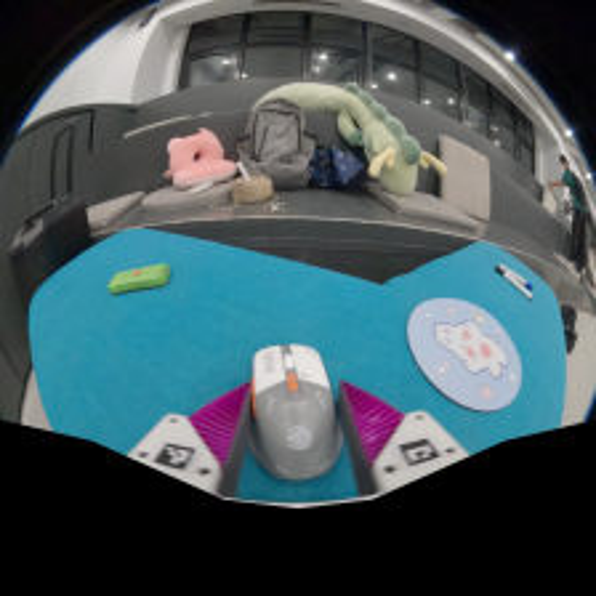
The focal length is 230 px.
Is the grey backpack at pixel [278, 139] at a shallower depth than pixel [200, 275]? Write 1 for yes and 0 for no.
0

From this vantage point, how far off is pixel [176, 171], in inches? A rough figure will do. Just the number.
32

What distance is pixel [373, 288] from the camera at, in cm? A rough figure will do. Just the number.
34

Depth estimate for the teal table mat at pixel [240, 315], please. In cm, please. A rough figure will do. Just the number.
28

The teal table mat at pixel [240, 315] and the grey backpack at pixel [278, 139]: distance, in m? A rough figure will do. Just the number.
0.87

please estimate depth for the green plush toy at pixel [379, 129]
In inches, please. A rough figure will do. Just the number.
29

